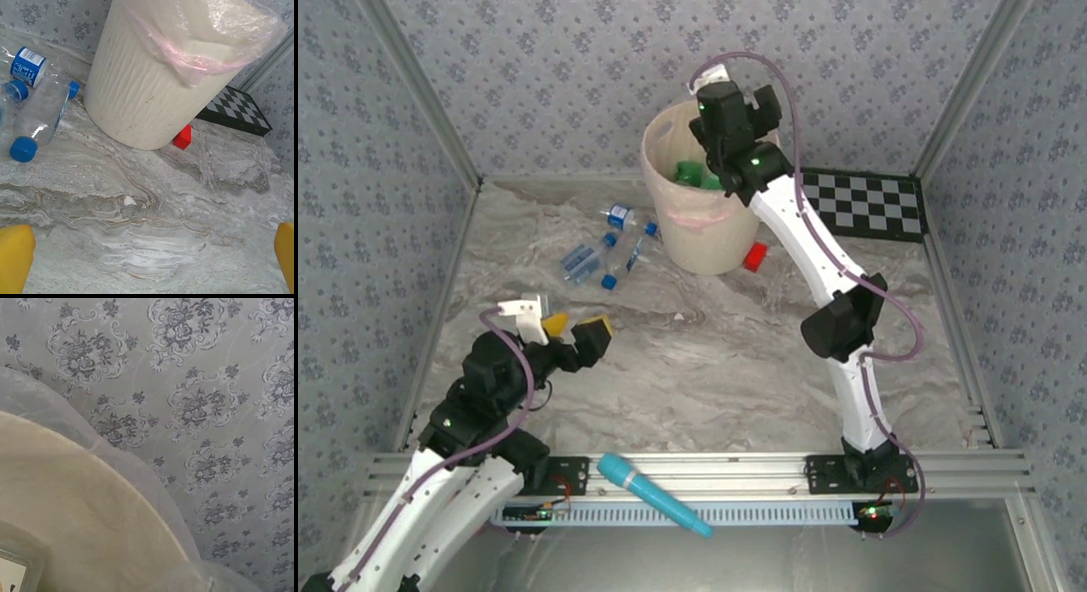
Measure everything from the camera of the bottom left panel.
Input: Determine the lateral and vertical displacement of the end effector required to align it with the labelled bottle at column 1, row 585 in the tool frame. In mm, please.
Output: Left by 98 mm, down by 103 mm
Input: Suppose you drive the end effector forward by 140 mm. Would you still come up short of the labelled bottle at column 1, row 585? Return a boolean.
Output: False
